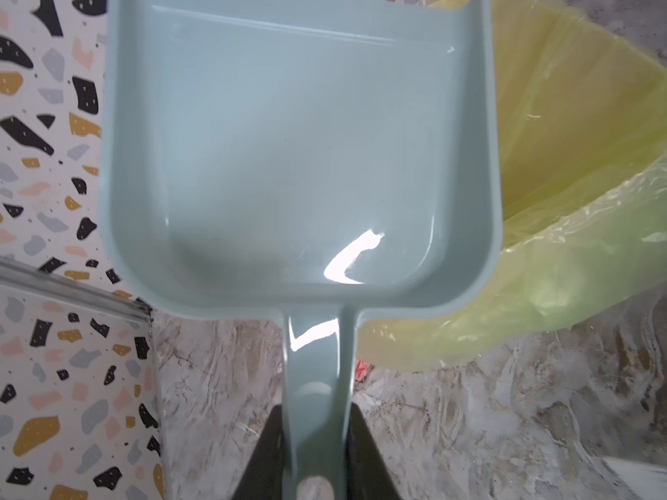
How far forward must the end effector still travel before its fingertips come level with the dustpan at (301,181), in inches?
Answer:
Still 1.7 inches.
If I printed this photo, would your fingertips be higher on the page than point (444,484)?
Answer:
Yes.
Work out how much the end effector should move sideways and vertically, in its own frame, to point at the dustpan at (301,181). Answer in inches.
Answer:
It's 0.1 inches to the left and 2.6 inches up in the gripper's frame.
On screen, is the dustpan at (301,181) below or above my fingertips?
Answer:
The dustpan at (301,181) appears above the fingertips in the frame.
